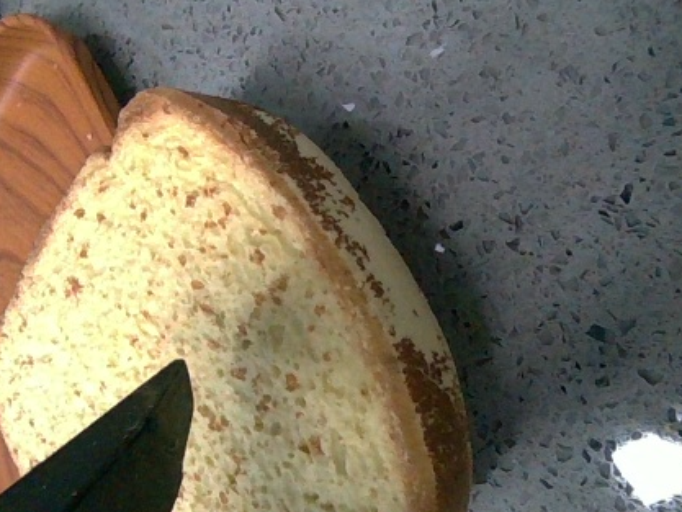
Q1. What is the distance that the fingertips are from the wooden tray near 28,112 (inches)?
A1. Around 6.7 in, I'd say.

